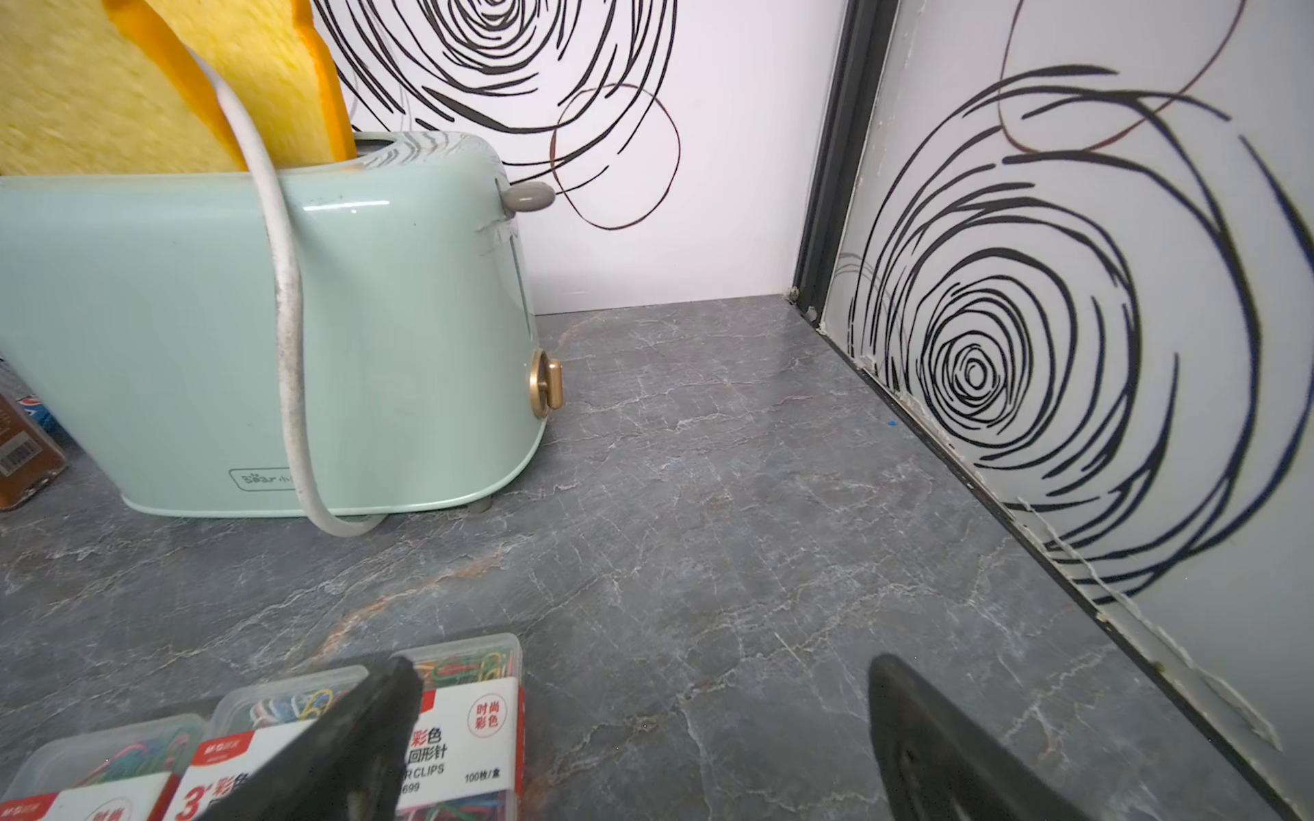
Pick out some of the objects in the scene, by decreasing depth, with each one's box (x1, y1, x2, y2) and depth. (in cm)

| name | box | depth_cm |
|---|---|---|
| mint green toaster | [0, 133, 561, 517] | 17.9 |
| yellow bread slice | [150, 0, 356, 167] | 17.0 |

